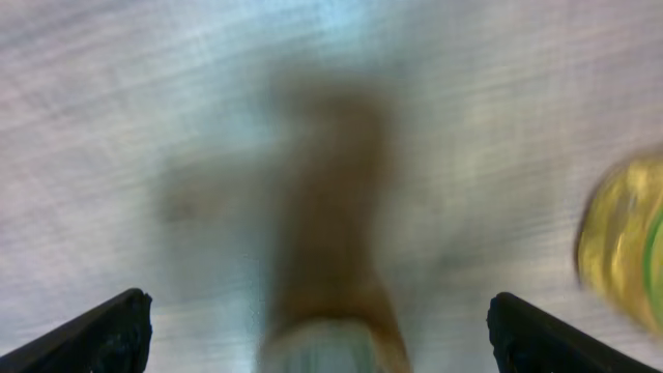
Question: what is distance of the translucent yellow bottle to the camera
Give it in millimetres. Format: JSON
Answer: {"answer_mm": 124}

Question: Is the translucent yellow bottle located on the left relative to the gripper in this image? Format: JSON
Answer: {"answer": false}

